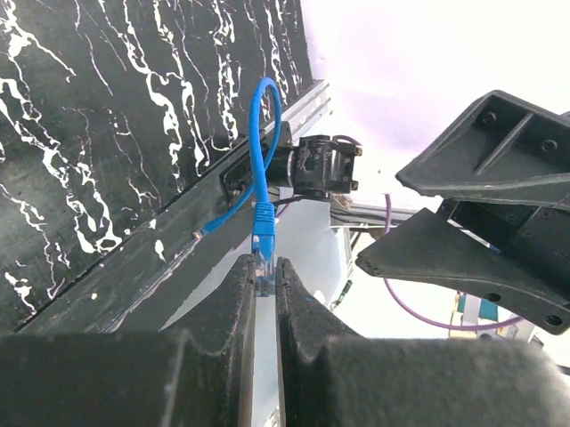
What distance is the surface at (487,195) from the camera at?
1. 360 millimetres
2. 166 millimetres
2
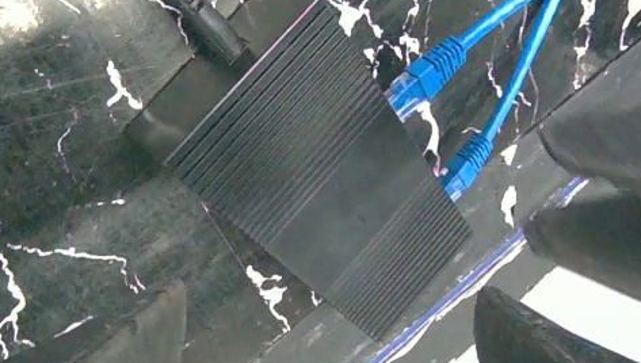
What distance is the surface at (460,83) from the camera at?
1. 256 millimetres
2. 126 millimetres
1
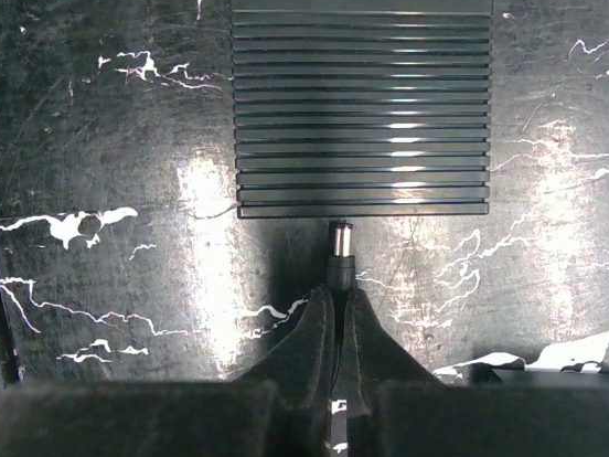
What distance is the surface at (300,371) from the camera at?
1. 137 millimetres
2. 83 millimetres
2
